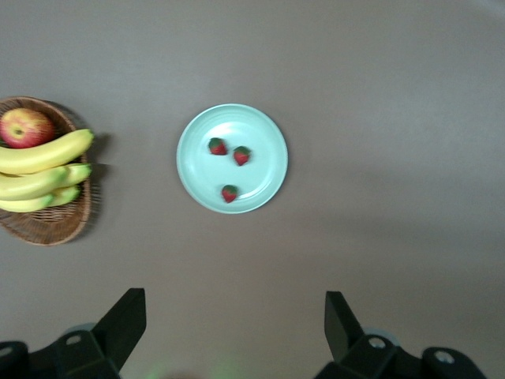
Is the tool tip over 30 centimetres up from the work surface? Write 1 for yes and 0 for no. 1
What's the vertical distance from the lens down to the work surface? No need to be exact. The camera is at 58 centimetres.
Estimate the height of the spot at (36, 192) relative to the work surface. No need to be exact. It's 9 centimetres up.
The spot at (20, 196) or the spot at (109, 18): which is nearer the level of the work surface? The spot at (109, 18) is lower.
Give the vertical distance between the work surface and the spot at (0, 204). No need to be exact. Its height is 8 centimetres.
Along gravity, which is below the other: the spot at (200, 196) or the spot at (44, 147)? It's the spot at (200, 196).
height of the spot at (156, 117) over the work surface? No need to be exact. It's 0 centimetres up.
